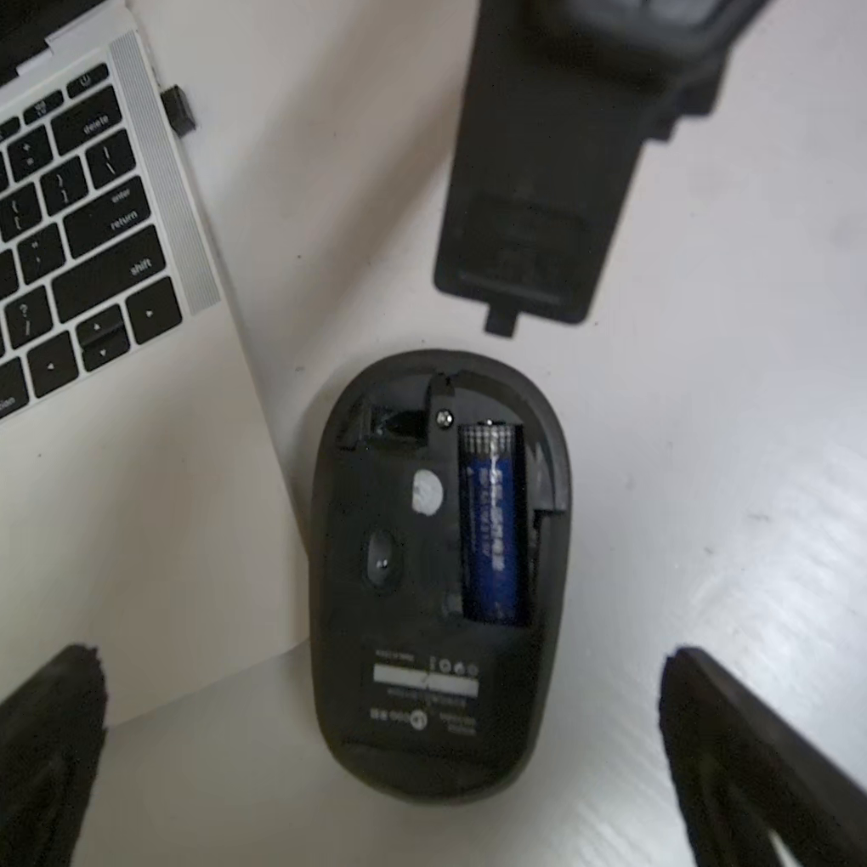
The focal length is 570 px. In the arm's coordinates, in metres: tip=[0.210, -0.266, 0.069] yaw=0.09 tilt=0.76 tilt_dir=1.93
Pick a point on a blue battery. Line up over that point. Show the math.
Blue battery: at (494, 518)
Where the gripper would land: (428, 632)
Gap right in the image ≈ 0.016 m
Gap up in the image ≈ 0.024 m
Image right, in the arm's axes = (cos(yaw), sin(yaw)) = (cos(0.09), sin(0.09)) = (0.996, 0.090)
Image up, in the arm's axes = (-sin(yaw), cos(yaw)) = (-0.090, 0.996)
Move = gap right · image right + gap up · image up = 0.016 · (0.996, 0.090) + 0.024 · (-0.090, 0.996) = (0.014, 0.025) m
New position = tip + move = (0.210, -0.266) + (0.014, 0.025) = (0.224, -0.241) m
Distance to move = √(0.014² + 0.025²) = 0.029 m
Lined up before moving (within 0.02 m)? 0.029 ≥ 0.02, so no
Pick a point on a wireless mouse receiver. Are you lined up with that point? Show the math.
Wireless mouse receiver: at (178, 110)
Where the gripper would land: (428, 632)
Gap right in the image ≈ -0.085 m
Gap up in the image ≈ 0.152 m
Image right, in the arm's axes = (cos(yaw), sin(yaw)) = (cos(0.09), sin(0.09)) = (0.996, 0.090)
Image up, in the arm's axes = (-sin(yaw), cos(yaw)) = (-0.090, 0.996)
Move = gap right · image right + gap up · image up = -0.085 · (0.996, 0.090) + 0.152 · (-0.090, 0.996) = (-0.098, 0.144) m
New position = tip + move = (0.210, -0.266) + (-0.098, 0.144) = (0.112, -0.122) m
Distance to move = √((-0.098)² + 0.144²) = 0.174 m
Lined up (within 0.02 m)? 0.174 ≥ 0.02, so no
